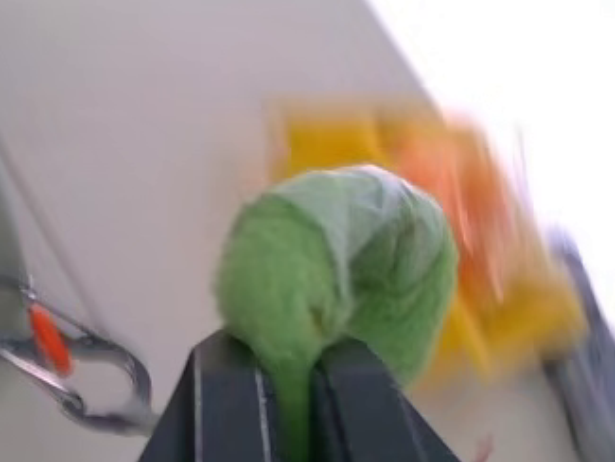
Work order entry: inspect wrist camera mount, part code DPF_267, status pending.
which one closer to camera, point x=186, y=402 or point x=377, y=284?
point x=186, y=402

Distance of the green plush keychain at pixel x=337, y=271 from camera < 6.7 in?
Yes

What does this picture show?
A dark gripper holds a soft green item above a pale surface, with a blurry yellow and orange object behind it and a metal item with an orange part at the left.

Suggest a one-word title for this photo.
Fuzzy

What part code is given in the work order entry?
DPF_267

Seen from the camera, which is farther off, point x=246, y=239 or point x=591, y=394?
point x=591, y=394

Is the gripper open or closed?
It is closed on a soft item.

